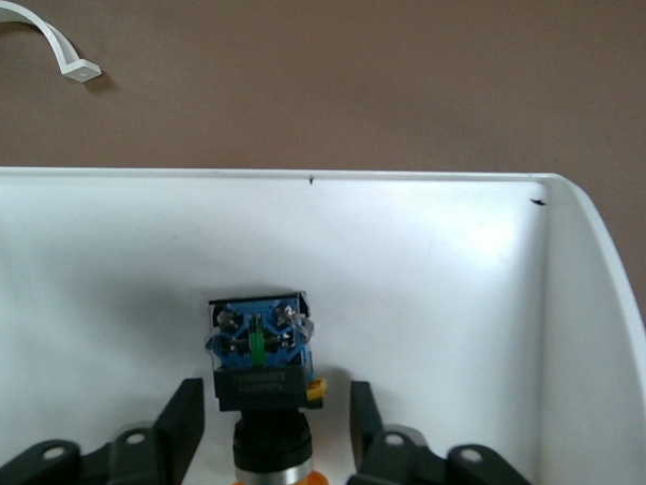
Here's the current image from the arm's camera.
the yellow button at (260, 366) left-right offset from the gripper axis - Left: 0.005 m.
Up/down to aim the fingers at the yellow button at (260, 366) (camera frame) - Up.
